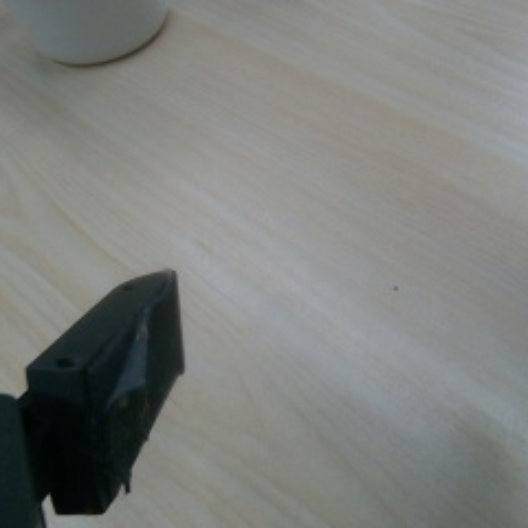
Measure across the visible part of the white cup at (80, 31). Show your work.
True size ≈ 5.9 cm
Opposite edges: (27, 31), (157, 31)
Apparent size = 157 − 27 = 130 px
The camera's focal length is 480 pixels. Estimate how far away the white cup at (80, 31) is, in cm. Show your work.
Distance from the camera = focal length × true size ÷ apparent size = 480 × 5.9 ÷ 130 = 21.8 cm
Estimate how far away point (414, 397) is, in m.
0.135
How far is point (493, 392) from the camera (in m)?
0.133
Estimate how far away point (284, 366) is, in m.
0.143
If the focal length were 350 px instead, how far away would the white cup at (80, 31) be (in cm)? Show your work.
Distance from the camera = focal length × true size ÷ apparent size = 350 × 5.9 ÷ 130 = 15.9 cm
